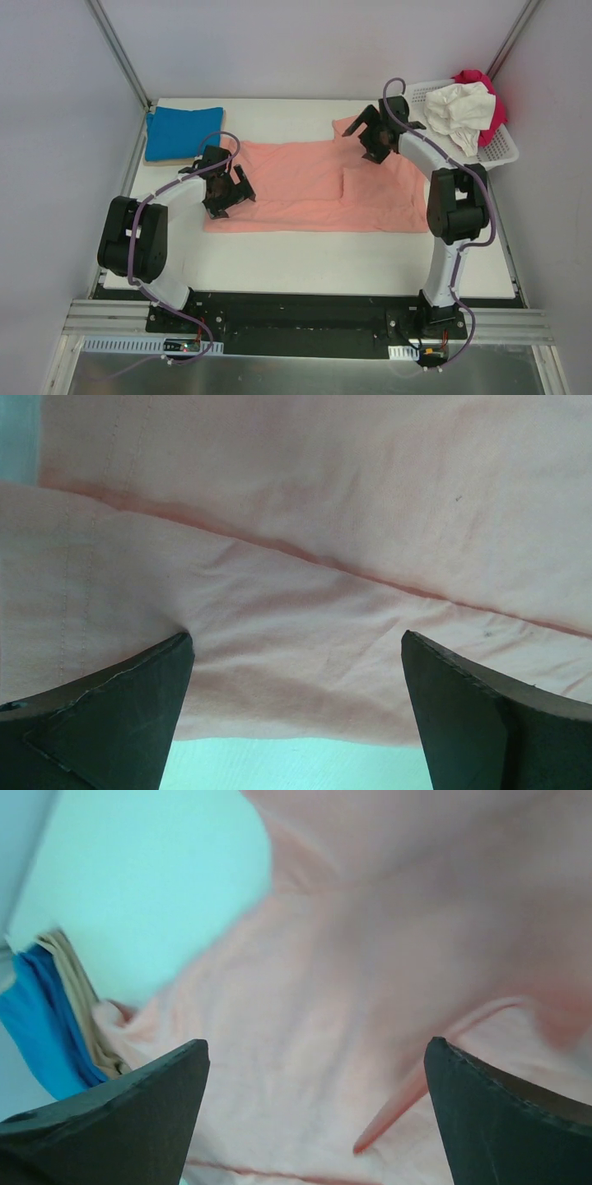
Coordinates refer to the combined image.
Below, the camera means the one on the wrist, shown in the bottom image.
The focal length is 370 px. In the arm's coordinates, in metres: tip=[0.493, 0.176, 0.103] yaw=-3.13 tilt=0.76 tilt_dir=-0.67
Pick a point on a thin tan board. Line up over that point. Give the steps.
Thin tan board: at (83, 1006)
Where the gripper would land: (407, 980)
Error right in the image ≈ -0.413 m
Error up in the image ≈ -0.122 m
Image right, in the arm's axes = (cos(yaw), sin(yaw)) = (cos(-3.13), sin(-3.13)) = (-1.000, -0.012)
Image up, in the arm's axes = (-sin(yaw), cos(yaw)) = (0.012, -1.000)
Move = error right × image right + error up × image up = -0.413 × (-1.000, -0.012) + (-0.122) × (0.012, -1.000) = (0.412, 0.127) m
Target = tip + move = (0.493, 0.176) + (0.412, 0.127) = (0.905, 0.303) m
Distance to move = √(0.412² + 0.127²) = 0.431 m
Lined up already (within 0.02 m)? 0.431 ≥ 0.02, so no
